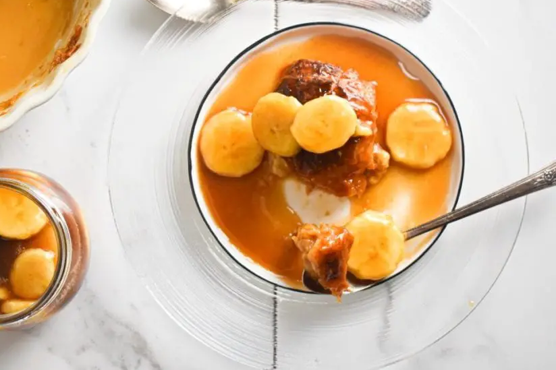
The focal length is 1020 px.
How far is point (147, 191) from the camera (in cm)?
51.5
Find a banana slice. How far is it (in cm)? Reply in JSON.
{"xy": [324, 123], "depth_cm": 48.6}
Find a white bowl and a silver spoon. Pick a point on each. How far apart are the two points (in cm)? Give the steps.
White bowl: pixel (318, 197), depth ~ 51.2 cm
Silver spoon: pixel (211, 2), depth ~ 51.4 cm
Offset in the image plane ~ 11.2 cm
Depth offset = 51.4 - 51.2 = 0.2 cm
Straight-line distance = sqrt(offset in the image plane**2 + depth offset**2) = sqrt(11.2**2 + 0.2**2) = 11.2 cm
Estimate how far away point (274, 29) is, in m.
0.521
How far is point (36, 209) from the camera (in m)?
0.490
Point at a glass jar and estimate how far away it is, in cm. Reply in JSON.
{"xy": [63, 234], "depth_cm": 48.0}
